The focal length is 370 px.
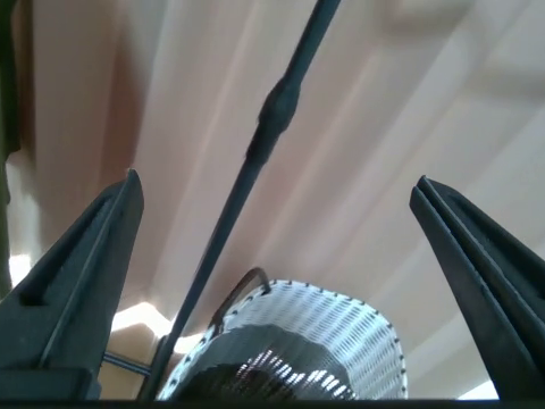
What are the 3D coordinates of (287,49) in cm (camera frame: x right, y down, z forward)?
(2.1, -21.8, 51.9)

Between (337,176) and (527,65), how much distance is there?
12.10 inches

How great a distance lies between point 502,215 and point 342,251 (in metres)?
0.281

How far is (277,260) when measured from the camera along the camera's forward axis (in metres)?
0.745

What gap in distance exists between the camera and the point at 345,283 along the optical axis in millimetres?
773

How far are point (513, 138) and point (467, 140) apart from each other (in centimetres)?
6.4

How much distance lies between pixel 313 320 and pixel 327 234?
0.189 meters

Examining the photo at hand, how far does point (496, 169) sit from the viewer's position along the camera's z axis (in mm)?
605

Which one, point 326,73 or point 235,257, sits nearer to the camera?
point 326,73

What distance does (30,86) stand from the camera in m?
0.557

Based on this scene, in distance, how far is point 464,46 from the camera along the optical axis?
0.519m

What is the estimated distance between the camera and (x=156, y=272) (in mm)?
839

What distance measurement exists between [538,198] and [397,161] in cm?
23.0

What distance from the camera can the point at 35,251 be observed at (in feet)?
2.692

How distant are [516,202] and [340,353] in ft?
1.414

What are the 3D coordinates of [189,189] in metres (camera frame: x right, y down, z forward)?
(-0.157, -0.029, 0.683)

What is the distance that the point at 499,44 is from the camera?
51.2 cm

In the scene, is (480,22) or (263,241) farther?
(263,241)

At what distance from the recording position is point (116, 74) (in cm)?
54.4

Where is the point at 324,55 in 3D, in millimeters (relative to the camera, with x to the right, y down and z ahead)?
(74, -215, 532)

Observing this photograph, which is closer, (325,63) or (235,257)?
(325,63)
